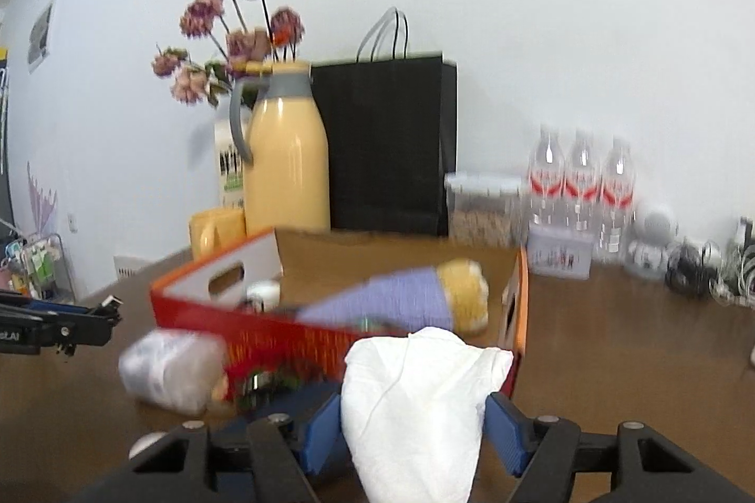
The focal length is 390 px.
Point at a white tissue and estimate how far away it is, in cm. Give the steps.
Pixel: (414, 394)
Edge pixels: (342, 396), (480, 440)
Size in pixels = √((480 - 342)² + (440 - 396)²) = 145 px
Physical size ≈ 5.1 cm
Depth = focal length × physical size / size in pixels = 390 × 5.1 / 145 = 13.7 cm
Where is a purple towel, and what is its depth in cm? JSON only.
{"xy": [409, 300], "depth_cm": 33.1}
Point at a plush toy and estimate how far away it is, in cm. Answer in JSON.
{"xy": [450, 295], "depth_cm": 35.8}
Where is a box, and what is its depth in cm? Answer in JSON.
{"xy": [560, 252], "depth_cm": 55.6}
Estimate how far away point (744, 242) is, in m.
0.512
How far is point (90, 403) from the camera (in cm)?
25.4
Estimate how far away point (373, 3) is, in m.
0.585
